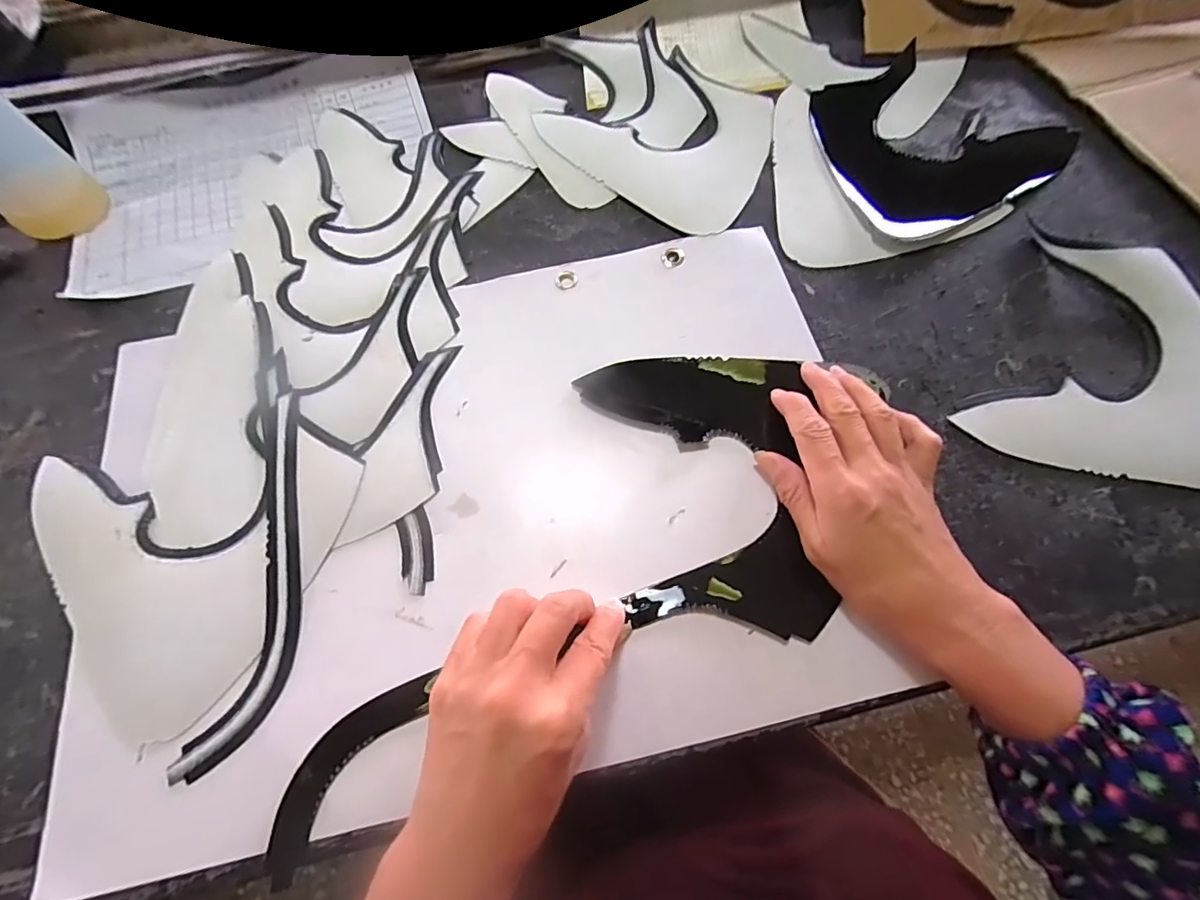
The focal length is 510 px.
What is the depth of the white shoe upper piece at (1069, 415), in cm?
32.2
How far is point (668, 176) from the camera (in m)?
0.423
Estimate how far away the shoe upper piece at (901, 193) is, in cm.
40.1
